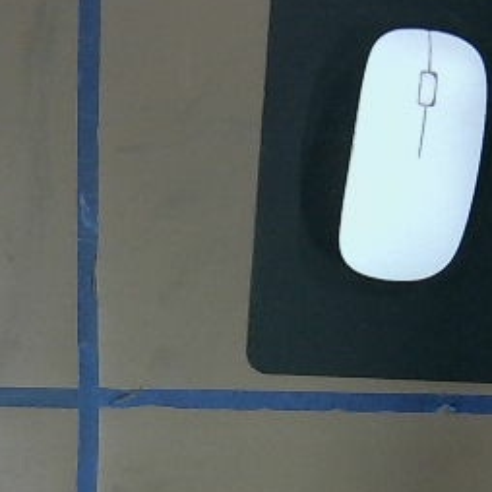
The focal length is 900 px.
<question>wondering how long the white mouse is</question>
<answer>About 11.1 centimetres.</answer>
<question>Is the white mouse's width bigger than 10 centimetres? Return a boolean.</question>
<answer>False</answer>
<question>How far into the scene is the white mouse, counting from the camera?</question>
<answer>About 40.0 centimetres.</answer>
